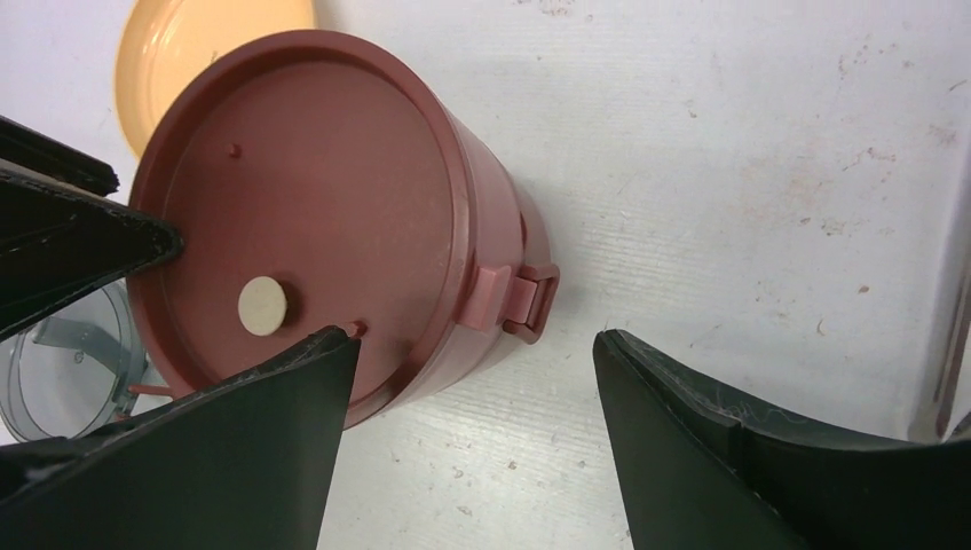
1. Which side of the maroon disc lid do I put my fingers on to slide it closer to the gripper, left or right, in the camera view?
Left
2. Which of the small pale round button at (261, 304) or the maroon disc lid leaves more empty space between itself and the top of the image?
The small pale round button
3. Which side should I shove the maroon disc lid from, left or right, so it slides out of the frame across the more distant side edge?
Left
